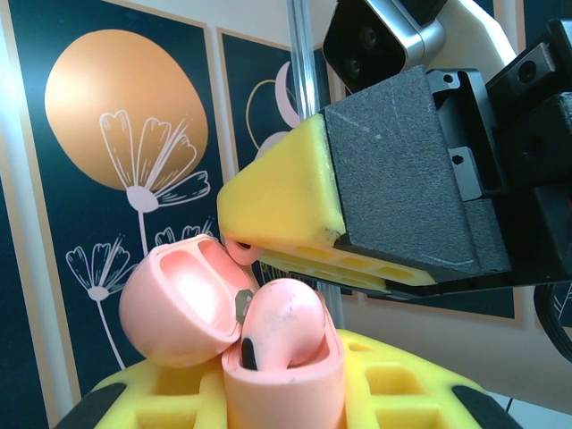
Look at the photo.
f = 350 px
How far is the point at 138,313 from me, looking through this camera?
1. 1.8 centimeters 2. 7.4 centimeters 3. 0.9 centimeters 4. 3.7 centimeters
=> 2. 7.4 centimeters
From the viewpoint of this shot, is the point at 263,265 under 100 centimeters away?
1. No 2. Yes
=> 2. Yes
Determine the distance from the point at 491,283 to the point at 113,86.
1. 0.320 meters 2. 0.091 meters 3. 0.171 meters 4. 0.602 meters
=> 4. 0.602 meters
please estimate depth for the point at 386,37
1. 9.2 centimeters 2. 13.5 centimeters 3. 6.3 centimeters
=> 2. 13.5 centimeters
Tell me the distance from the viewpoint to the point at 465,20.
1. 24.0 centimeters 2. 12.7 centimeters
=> 2. 12.7 centimeters
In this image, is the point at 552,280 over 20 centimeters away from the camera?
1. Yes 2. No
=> 2. No
